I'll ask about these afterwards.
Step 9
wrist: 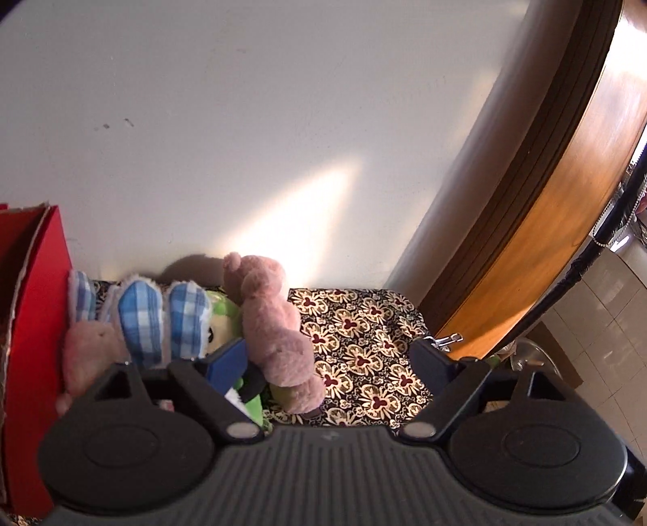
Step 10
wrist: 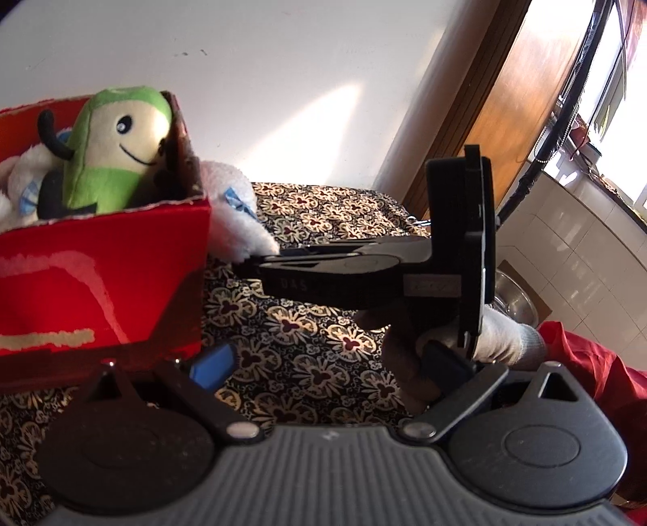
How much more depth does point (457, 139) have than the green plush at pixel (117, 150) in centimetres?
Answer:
36.5 centimeters.
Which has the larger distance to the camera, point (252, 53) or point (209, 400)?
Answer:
Looks like point (252, 53).
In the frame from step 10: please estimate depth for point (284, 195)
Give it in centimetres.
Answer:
Roughly 41.8 centimeters from the viewpoint.
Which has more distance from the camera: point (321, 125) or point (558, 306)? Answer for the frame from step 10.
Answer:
Point (558, 306) is the farther one.
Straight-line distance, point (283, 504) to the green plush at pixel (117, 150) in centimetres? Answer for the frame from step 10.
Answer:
The distance is about 17.6 centimeters.
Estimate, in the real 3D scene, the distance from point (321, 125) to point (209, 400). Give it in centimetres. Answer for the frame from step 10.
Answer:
About 42.6 centimeters apart.
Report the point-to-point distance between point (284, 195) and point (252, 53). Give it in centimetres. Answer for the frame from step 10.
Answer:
approx 20.6 centimeters
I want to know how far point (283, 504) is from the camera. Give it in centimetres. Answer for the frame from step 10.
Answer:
I'd estimate 3.9 centimeters.
